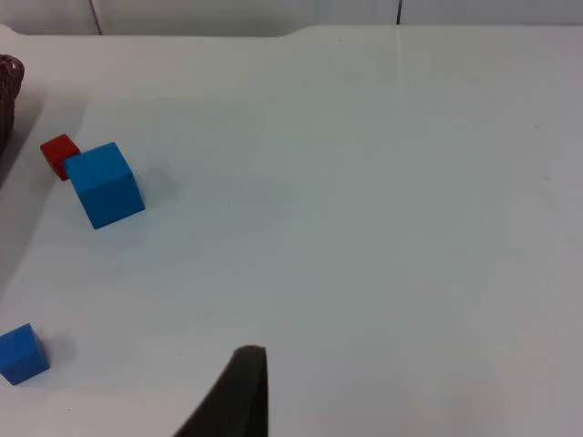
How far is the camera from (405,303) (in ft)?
1.479

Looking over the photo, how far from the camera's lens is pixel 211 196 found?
537 mm

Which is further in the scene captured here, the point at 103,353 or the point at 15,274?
the point at 15,274

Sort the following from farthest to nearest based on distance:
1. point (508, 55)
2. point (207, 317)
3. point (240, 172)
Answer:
point (508, 55), point (240, 172), point (207, 317)

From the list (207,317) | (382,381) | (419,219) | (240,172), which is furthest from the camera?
(240,172)

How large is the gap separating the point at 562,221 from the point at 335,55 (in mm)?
337

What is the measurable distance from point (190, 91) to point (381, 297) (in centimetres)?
34.9

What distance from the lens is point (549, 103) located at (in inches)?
24.18

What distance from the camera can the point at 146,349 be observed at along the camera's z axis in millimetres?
431

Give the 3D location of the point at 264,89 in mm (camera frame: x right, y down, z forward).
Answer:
(-30, -169, 648)

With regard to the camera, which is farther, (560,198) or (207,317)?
(560,198)

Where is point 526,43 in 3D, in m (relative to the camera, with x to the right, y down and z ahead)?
(0.291, -0.237, 0.693)

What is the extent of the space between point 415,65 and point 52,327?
0.493 metres

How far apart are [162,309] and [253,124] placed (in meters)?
0.245

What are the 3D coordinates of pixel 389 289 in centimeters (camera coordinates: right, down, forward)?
(8.2, 4.6, 46.0)

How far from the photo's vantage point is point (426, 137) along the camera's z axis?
0.585m

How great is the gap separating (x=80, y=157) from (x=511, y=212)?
39.4cm

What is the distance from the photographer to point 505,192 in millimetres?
529

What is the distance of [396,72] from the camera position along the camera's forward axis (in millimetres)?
662

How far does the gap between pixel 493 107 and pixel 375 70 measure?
14.3 cm

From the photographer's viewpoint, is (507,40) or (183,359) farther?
(507,40)

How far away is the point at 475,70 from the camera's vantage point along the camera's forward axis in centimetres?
65.9

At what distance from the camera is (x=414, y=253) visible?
0.484m
